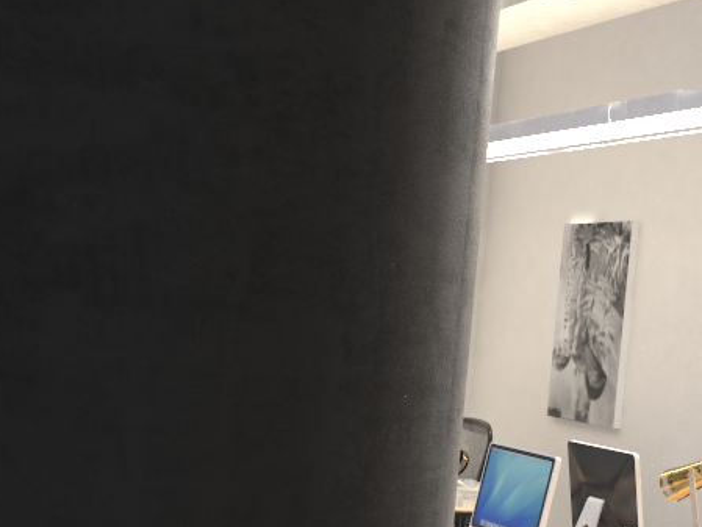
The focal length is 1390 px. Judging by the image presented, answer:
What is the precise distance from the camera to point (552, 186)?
8.76 metres

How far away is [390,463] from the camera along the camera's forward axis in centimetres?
89

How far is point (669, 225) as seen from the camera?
7.56 m

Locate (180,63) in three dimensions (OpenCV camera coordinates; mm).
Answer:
(-97, -114, 808)

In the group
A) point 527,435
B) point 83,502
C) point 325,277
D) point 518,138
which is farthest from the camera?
point 527,435

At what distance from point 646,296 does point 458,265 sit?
692 centimetres

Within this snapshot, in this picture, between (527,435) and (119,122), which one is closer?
(119,122)

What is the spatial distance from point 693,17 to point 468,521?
310 cm

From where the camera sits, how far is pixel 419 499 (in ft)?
3.03

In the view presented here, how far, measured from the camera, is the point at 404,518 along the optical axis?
904 mm

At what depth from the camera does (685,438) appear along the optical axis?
284 inches

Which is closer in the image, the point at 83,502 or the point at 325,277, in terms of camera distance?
the point at 83,502

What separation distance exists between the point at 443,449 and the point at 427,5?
0.30 metres

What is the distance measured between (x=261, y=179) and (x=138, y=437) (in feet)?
0.54

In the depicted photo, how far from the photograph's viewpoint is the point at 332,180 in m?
0.85

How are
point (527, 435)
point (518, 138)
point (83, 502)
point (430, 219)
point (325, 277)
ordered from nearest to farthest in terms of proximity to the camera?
point (83, 502) < point (325, 277) < point (430, 219) < point (518, 138) < point (527, 435)

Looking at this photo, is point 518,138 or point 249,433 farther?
point 518,138

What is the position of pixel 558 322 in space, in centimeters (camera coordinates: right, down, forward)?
(127, 36, 843)

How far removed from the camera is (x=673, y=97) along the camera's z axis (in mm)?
4840

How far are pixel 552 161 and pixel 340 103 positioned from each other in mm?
8064

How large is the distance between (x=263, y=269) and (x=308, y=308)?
0.12ft

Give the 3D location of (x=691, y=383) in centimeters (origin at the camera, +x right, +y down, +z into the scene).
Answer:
(181, 64, 723)

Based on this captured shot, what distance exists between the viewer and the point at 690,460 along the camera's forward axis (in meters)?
7.17
